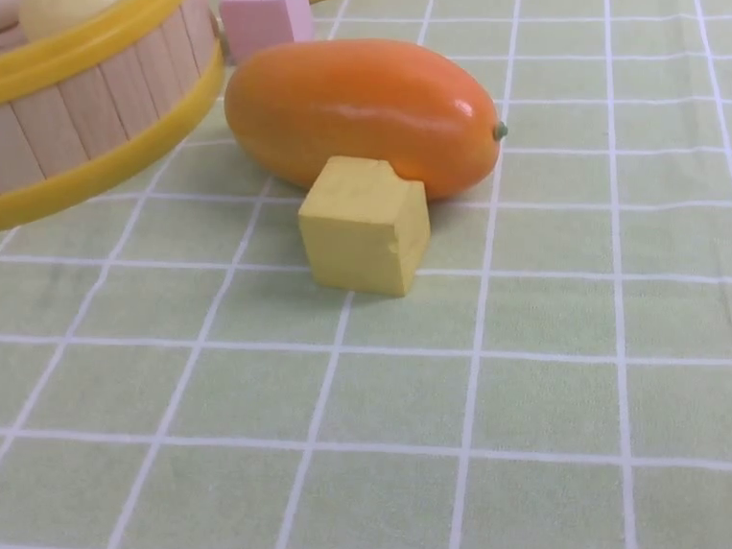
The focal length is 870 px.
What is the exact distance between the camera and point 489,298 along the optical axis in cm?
30.8

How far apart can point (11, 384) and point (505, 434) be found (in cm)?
16.8

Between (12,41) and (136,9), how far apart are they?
0.105 meters

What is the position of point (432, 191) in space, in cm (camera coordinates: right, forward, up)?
(2.5, 32.7, 3.1)

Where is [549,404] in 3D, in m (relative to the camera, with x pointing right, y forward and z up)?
(0.058, 0.271, -0.041)

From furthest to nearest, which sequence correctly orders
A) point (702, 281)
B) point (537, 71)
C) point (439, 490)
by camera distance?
point (537, 71), point (702, 281), point (439, 490)

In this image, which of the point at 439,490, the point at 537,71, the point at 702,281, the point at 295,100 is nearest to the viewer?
the point at 439,490

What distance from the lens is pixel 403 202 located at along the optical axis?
301 millimetres

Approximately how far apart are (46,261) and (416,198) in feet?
0.490

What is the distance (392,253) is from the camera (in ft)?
0.989

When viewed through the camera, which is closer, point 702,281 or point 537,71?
point 702,281

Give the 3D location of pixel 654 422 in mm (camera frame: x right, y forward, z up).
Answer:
(89, 260, -46)

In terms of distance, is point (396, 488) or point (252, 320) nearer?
point (396, 488)

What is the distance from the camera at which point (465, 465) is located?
0.260m

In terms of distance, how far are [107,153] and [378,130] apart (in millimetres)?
126

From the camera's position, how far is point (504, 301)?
1.005 feet

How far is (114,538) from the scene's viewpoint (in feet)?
0.855

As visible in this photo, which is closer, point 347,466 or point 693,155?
point 347,466

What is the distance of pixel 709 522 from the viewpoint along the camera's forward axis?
0.234 meters

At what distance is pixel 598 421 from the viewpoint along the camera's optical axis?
0.264m

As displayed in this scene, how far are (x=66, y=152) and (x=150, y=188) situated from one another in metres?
0.035

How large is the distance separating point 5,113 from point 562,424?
9.34 inches

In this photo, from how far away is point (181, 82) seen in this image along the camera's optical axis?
0.401 meters
